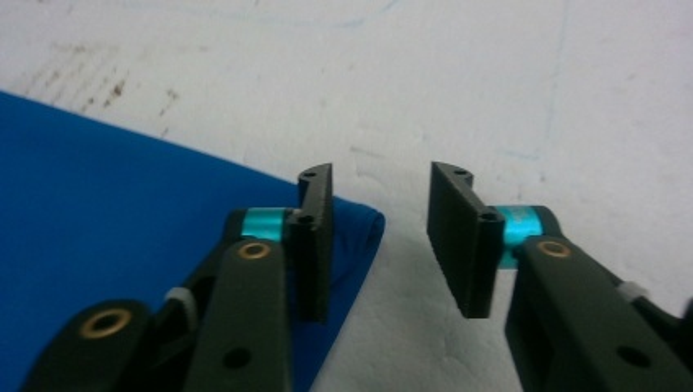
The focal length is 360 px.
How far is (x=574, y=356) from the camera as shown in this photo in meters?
0.047

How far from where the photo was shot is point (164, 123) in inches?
6.14

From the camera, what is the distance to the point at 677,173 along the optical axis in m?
0.111

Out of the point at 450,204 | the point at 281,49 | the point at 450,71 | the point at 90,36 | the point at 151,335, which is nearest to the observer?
the point at 151,335

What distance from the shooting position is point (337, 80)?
15.2cm

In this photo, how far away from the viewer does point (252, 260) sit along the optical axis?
0.065 m

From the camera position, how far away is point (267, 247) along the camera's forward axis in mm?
70

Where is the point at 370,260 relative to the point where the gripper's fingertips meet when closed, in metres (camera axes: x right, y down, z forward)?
(-0.001, 0.014, -0.001)

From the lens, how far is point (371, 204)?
0.122m

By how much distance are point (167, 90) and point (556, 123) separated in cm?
16.5

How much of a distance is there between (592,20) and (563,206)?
9.0cm

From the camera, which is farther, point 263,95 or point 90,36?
point 90,36

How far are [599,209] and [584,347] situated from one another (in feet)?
0.263

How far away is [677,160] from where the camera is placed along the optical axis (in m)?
0.113

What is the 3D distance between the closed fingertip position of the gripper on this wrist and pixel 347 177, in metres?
0.022

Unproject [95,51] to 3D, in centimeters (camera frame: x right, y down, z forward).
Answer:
(-13.5, -7.8, 19.0)

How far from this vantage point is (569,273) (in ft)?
0.197

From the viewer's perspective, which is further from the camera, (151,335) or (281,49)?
(281,49)

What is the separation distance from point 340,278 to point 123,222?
8.7 cm

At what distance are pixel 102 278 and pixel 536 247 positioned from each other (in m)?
0.122

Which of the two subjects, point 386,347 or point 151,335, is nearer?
point 151,335

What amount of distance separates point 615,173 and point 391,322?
86 mm

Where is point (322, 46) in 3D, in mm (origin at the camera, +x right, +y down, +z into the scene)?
(-11, -69, 163)

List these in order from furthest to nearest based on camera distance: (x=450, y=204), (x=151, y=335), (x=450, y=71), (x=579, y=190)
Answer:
1. (x=450, y=71)
2. (x=579, y=190)
3. (x=450, y=204)
4. (x=151, y=335)

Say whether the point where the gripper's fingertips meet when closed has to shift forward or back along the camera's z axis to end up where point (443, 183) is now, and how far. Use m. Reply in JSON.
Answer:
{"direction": "back", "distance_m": 0.024}

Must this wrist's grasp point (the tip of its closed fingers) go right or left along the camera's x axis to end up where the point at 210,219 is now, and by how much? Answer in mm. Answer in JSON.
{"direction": "left", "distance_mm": 54}

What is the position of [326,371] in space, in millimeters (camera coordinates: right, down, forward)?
(-6, 50, 100)
